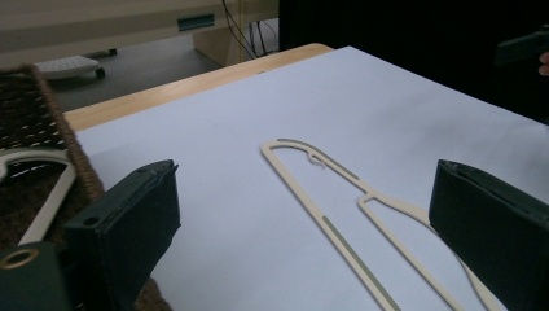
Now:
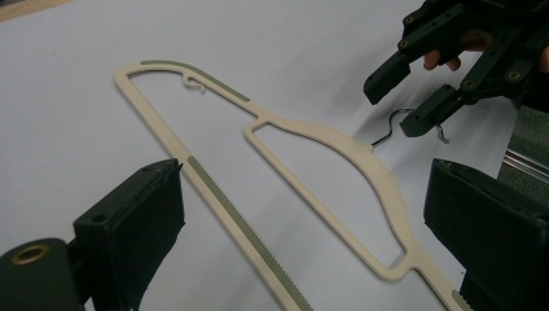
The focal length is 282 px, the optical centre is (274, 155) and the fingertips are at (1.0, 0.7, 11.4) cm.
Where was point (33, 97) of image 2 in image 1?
[208, 156]
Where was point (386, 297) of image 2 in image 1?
out of view
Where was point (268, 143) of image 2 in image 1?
[376, 213]
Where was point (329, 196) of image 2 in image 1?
[425, 260]
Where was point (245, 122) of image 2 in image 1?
[357, 195]
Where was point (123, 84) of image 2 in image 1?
[268, 155]
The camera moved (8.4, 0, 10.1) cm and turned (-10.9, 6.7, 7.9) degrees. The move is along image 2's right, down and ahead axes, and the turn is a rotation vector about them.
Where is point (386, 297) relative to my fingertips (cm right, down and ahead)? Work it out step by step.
Match in image 1: out of view, so can't triangulate
Estimated depth ≈ 16.0 cm
Right of the camera = (x − centre x) × depth / focal length = (386 − 274) × 16.0 / 282 = 6.4 cm
Down from the camera = (y − centre y) × depth / focal length = (297 − 155) × 16.0 / 282 = 8.1 cm
Offset = (right, down, depth) − fingertips = (6.4, 8.1, 16.0) − (1.0, 0.7, 11.4) = (5.4, 7.4, 4.6) cm
Between the fingers? no
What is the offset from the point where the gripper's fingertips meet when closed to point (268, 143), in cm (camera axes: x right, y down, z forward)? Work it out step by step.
Match in image 1: (376, 213)
Lens distortion: small
Without the rotation = (376, 213) rotated by (10.9, -6.7, -7.9) degrees = (342, 146)
Parallax in x = 342 − 268 = 74 px
Pixels from centre = 342 − 274 = 68 px
Depth = (focal length × move right − pixels from centre × move ahead) / parallax = (282 × 8.4 − 68 × 10.1) / 74 = (2368.8 − 686.8) / 74 = 1682 / 74 = 22.7 cm
Right of the camera = (x − centre x) × depth / focal length = (268 − 274) × 22.7 / 282 = -0.5 cm
Down from the camera = (y − centre y) × depth / focal length = (143 − 155) × 22.7 / 282 = -1.0 cm
Offset = (right, down, depth) − fingertips = (-0.5, -1.0, 22.7) − (1.0, 0.7, 11.4) = (-1.5, -1.7, 11.3) cm
Between the fingers? no
